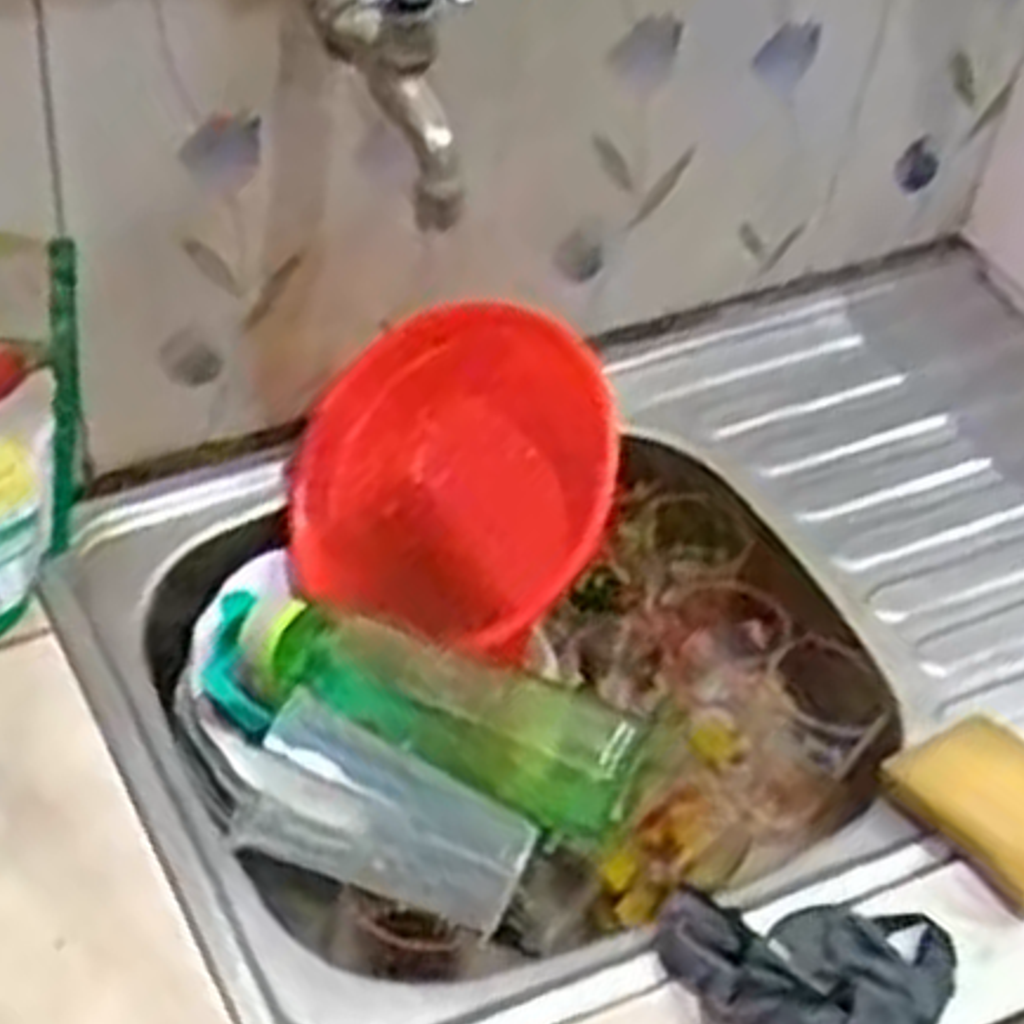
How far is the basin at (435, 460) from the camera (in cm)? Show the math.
Edge pixels: (494, 299), (496, 663)
Physical size ≈ 20.9 cm
Apparent size = √((496 − 494)² + (663 − 299)²) = 364 px
Focal length ≈ 1770 px
Distance = focal length × physical size ÷ apparent size = 1770 × 20.9 ÷ 364 = 101.6 cm
